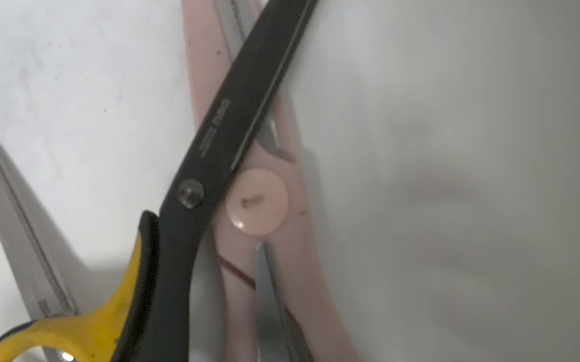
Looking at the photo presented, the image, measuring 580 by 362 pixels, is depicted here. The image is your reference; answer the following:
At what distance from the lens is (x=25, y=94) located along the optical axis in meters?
0.119

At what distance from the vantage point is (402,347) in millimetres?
124

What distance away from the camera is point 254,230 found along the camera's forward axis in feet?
0.367

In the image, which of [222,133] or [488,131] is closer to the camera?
[222,133]

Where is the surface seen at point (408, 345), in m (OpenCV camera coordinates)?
(0.031, 0.043, 0.124)

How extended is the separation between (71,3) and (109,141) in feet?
0.134

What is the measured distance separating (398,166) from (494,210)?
0.025 metres

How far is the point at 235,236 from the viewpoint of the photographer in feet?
0.366

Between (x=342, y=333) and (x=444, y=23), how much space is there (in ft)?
0.259

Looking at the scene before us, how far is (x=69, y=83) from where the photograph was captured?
0.395ft

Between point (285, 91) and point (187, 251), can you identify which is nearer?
point (187, 251)

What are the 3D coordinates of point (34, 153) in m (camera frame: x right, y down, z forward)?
(-0.081, -0.009, 0.119)

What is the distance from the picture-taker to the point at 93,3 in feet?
0.400

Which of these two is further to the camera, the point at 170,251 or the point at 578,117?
the point at 578,117

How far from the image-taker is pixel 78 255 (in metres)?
0.118

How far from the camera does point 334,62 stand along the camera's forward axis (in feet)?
0.412

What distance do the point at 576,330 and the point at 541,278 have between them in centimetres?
1.5

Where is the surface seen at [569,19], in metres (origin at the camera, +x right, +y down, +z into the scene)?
(0.063, -0.034, 0.129)

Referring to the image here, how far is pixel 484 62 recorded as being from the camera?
0.419 ft

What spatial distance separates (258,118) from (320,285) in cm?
4.4

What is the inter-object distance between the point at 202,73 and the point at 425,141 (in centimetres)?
6.2
